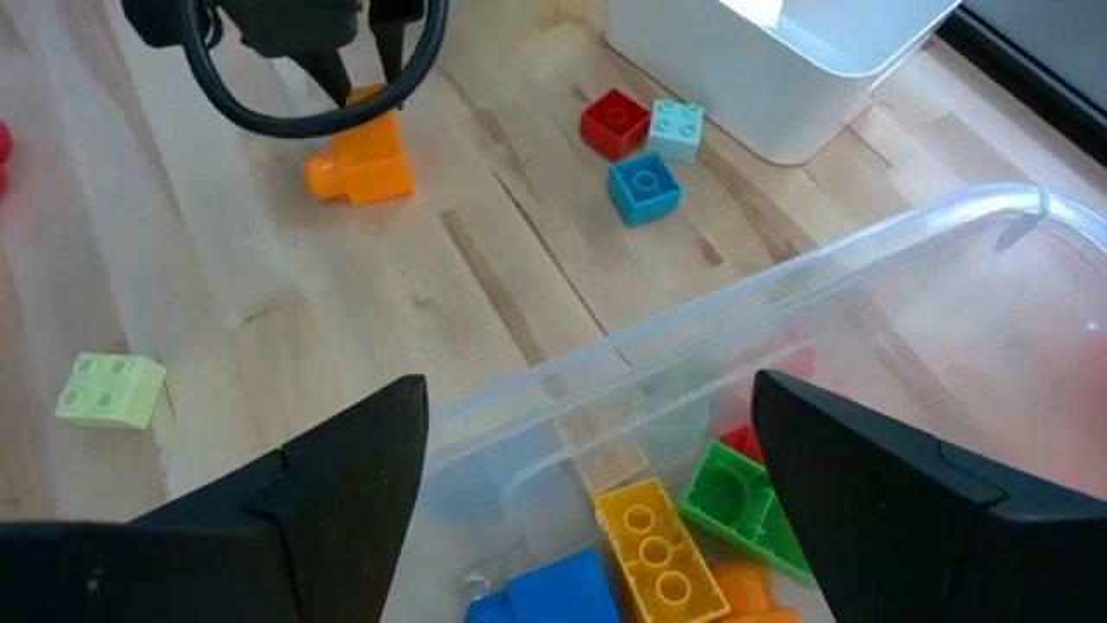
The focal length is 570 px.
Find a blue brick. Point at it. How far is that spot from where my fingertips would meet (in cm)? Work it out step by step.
Where the fingertips would meet: pixel (606, 405), depth ≈ 10.9 cm
Blue brick: pixel (644, 187), depth ≈ 32.4 cm
Forward = object depth − fingertip depth = 32.4 − 10.9 = 21.5 cm
Right of the fingertips ≈ 4.3 cm
Down from the fingertips ≈ -8.8 cm
Distance = √(forward² + right² + down²) = √(21.5² + 4.3² + (-8.8)²) = 23.6 cm
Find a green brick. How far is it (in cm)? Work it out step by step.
Pixel: (113, 388)
Edges: (107, 427), (114, 354)
Size in pixels = √((114 − 107)² + (427 − 354)²) = 73 px
Actual size ≈ 3.4 cm
Depth = focal length × actual size / size in pixels = 570 × 3.4 / 73 = 26.5 cm
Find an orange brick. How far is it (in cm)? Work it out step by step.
Pixel: (358, 172)
Edges: (304, 176), (402, 151)
Size in pixels = √((402 − 304)² + (176 − 151)²) = 101 px
Actual size ≈ 5.8 cm
Depth = focal length × actual size / size in pixels = 570 × 5.8 / 101 = 32.7 cm
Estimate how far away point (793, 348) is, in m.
0.308
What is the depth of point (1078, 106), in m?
0.377
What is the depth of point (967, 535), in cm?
6.0
